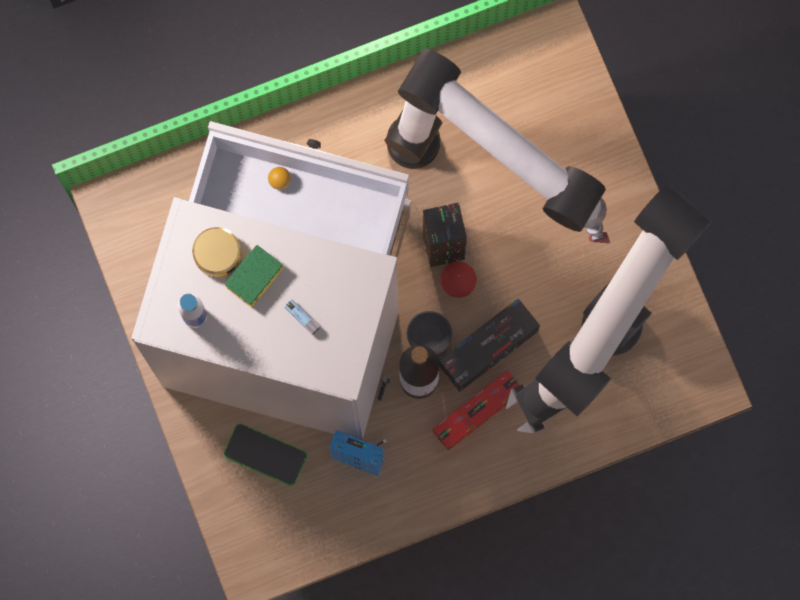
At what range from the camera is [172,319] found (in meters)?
4.38

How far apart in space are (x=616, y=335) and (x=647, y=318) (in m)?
0.52

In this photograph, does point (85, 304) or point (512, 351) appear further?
point (85, 304)

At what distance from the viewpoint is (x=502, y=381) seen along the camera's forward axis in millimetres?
4850

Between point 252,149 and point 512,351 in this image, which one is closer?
point 252,149

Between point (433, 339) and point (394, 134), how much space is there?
1.354 feet

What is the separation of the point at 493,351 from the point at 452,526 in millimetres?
351

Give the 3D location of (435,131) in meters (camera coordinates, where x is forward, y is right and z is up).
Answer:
(4.881, 0.070, 0.332)

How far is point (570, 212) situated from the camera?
4.44 meters

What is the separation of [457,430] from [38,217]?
145.0 centimetres

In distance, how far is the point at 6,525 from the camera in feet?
18.65

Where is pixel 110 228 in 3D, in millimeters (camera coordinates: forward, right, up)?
(4952, -579, 143)

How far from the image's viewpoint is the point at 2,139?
19.212 feet

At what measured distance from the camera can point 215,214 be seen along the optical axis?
4414 mm

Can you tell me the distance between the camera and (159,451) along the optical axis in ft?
18.75

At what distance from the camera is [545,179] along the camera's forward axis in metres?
4.45

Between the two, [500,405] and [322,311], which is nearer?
[322,311]
